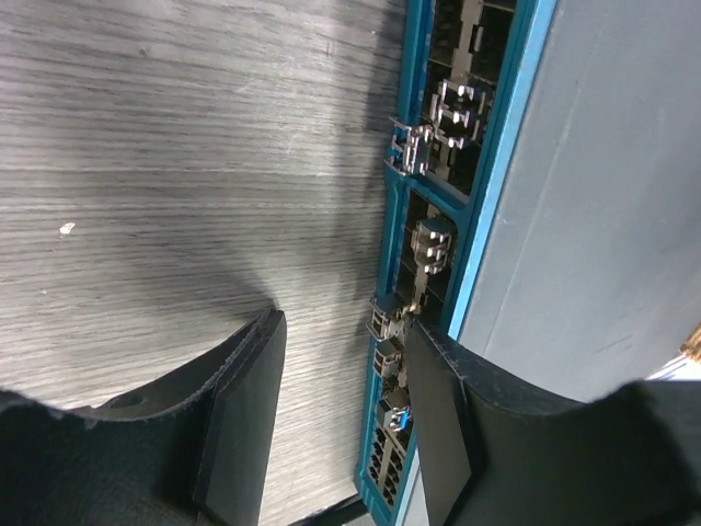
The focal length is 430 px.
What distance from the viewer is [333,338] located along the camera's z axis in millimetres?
177

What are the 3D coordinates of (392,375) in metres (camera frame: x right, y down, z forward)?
(0.017, 0.046, 0.180)

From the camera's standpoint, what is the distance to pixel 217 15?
0.090m

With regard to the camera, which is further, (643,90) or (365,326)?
(365,326)

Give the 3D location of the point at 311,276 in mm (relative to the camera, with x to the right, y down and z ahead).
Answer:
(-14, 4, 149)

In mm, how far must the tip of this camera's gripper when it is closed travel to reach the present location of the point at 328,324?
22

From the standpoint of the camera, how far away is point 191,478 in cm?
6.3

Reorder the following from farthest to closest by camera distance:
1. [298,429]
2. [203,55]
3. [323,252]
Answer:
[298,429] > [323,252] > [203,55]

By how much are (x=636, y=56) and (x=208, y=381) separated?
12.2cm

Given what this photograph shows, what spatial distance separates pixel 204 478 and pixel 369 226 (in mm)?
99

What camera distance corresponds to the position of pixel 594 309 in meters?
0.188

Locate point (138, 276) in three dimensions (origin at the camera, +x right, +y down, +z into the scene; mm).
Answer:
(-58, 3, 116)

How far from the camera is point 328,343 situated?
177mm

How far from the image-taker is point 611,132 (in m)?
0.115

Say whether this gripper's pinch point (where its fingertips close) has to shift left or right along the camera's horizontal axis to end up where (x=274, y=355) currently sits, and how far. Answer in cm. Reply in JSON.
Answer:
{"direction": "left", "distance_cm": 2.0}

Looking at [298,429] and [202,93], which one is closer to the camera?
[202,93]

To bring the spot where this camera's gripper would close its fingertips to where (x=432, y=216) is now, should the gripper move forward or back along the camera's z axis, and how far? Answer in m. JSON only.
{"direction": "back", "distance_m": 0.025}

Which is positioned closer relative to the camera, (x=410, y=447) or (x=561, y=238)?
(x=561, y=238)

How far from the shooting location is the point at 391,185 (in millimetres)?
139

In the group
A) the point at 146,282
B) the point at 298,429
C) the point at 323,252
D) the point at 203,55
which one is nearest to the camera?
the point at 203,55

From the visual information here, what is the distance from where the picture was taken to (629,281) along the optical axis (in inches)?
7.52

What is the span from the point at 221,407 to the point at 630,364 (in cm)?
31.0

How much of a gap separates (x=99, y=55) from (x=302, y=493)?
243 millimetres

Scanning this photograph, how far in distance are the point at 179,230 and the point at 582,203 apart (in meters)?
0.116

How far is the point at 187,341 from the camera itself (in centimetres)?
13.8

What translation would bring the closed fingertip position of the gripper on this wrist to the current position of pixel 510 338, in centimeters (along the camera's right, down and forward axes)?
(6.2, 0.9, 0.9)
